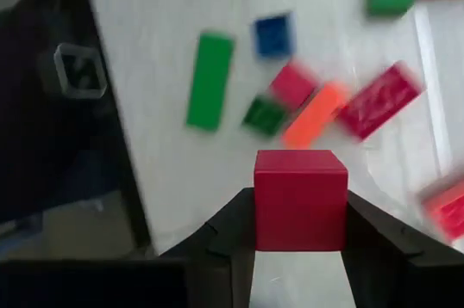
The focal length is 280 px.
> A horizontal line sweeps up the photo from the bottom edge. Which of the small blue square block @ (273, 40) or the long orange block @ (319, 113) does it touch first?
The long orange block.
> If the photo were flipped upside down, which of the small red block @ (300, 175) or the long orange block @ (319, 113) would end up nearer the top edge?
The small red block.
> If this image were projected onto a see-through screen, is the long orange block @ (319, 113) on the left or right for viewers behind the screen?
Left.
